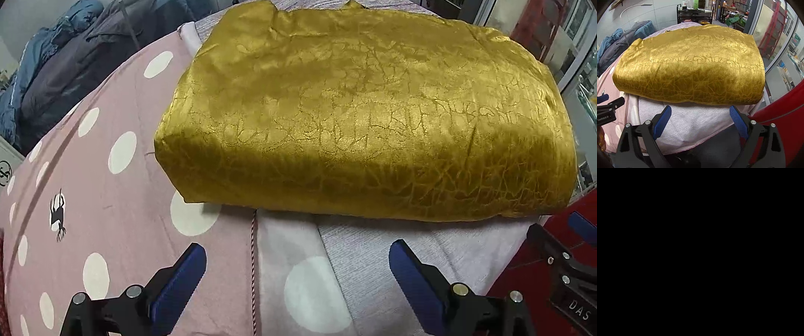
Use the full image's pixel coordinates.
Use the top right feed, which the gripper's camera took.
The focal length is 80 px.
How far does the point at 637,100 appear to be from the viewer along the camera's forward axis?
21.2cm

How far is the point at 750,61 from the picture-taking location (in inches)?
6.33

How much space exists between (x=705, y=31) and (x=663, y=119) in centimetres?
22.1

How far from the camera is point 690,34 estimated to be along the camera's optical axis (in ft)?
0.60

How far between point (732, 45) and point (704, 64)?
0.304 feet

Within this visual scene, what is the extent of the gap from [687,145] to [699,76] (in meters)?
0.23

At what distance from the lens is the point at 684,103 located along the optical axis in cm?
20.4

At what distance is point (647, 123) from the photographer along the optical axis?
0.06m

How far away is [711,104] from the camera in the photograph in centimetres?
18.5

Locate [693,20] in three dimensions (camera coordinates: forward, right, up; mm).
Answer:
(600, -61, 637)

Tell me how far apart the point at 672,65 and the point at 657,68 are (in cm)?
3.9

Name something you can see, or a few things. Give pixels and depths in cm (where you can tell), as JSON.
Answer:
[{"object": "black shelf rack", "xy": [695, 14]}, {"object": "pale lilac cloth", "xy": [690, 122], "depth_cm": 18.6}]

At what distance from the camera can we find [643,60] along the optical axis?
17.4 cm

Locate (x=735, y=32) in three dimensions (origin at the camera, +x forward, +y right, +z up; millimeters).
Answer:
(195, 112, 166)

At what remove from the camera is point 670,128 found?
17.9cm

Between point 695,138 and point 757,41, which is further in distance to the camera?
point 757,41

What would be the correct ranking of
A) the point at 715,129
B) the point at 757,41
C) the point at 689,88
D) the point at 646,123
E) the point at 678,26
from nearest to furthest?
the point at 646,123 → the point at 689,88 → the point at 715,129 → the point at 678,26 → the point at 757,41

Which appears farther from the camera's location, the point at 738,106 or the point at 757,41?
the point at 757,41
